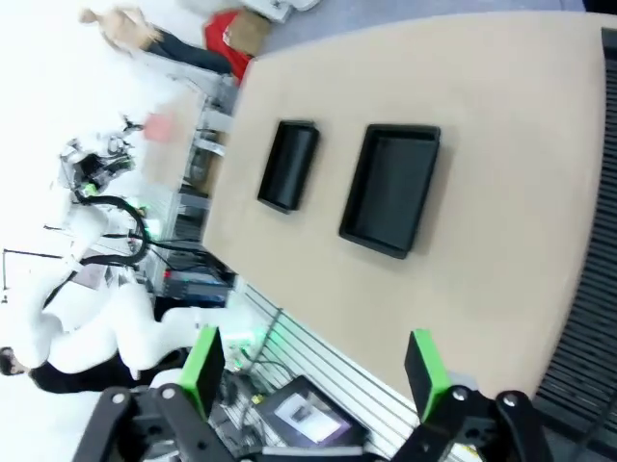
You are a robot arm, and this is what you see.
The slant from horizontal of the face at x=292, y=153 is 3 deg.
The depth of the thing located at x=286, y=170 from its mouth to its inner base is 3cm.
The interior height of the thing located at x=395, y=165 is 3cm.
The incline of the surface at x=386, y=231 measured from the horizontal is 2 deg.
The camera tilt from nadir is 50 deg.
